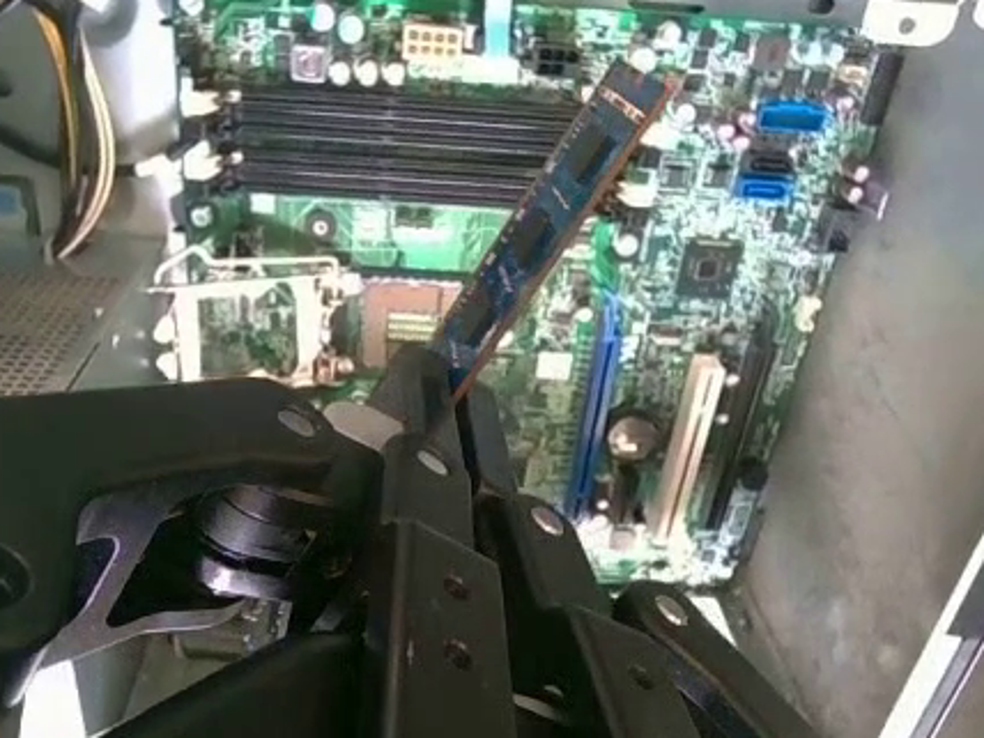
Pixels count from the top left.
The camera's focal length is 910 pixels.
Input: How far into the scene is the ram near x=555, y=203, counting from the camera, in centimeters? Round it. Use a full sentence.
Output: Along the camera's viewing axis, the ram near x=555, y=203 is 15 centimeters out.
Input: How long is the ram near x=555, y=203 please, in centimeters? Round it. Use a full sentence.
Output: The true length of the ram near x=555, y=203, not its pixel size, is 5 centimeters.
